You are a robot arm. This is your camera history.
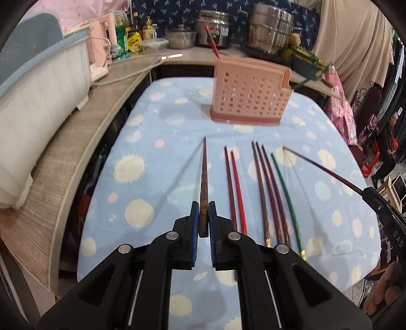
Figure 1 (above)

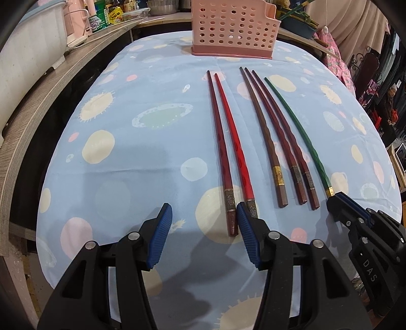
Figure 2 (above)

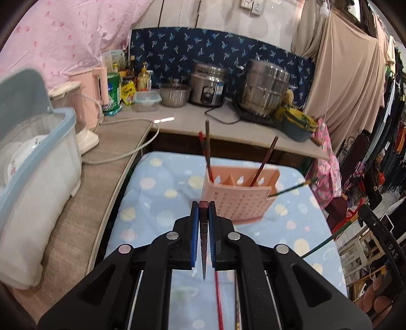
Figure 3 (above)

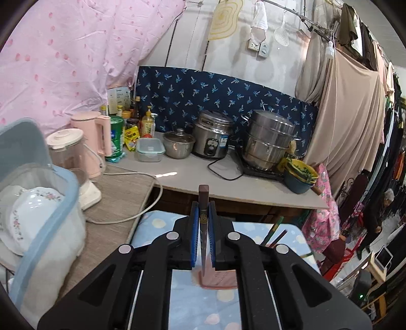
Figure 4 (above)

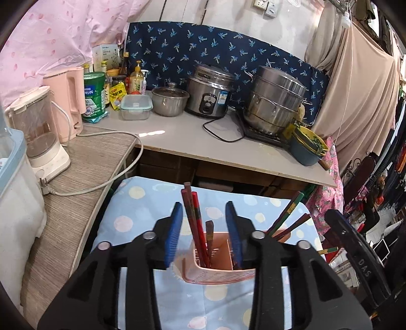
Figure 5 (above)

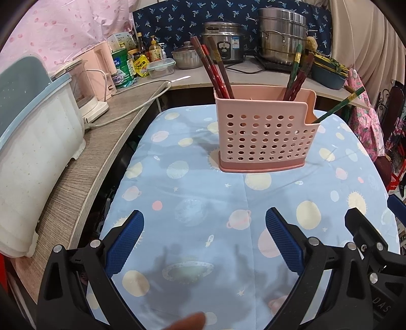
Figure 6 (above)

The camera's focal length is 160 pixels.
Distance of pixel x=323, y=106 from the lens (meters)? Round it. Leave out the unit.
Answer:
0.62
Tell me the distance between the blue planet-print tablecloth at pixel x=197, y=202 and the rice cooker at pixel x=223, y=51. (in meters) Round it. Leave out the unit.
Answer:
0.78
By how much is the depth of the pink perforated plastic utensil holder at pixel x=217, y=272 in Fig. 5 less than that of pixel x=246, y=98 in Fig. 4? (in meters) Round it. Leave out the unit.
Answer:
0.84
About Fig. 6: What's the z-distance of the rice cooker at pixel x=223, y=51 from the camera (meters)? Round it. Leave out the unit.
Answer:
0.66
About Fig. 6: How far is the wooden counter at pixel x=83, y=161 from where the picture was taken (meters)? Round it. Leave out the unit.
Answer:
0.27
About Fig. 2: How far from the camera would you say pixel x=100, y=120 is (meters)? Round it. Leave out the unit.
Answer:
0.17
